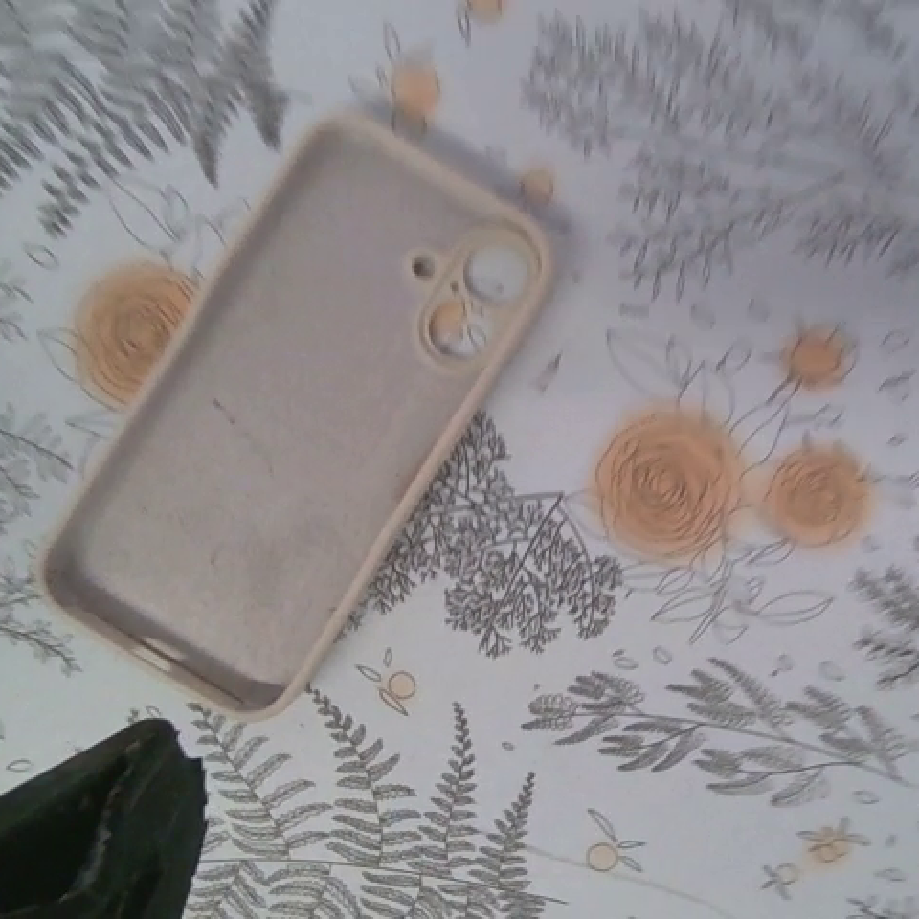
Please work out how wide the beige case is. 7.8 centimetres
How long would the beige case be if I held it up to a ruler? 15.6 centimetres
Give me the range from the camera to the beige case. 22.2 centimetres
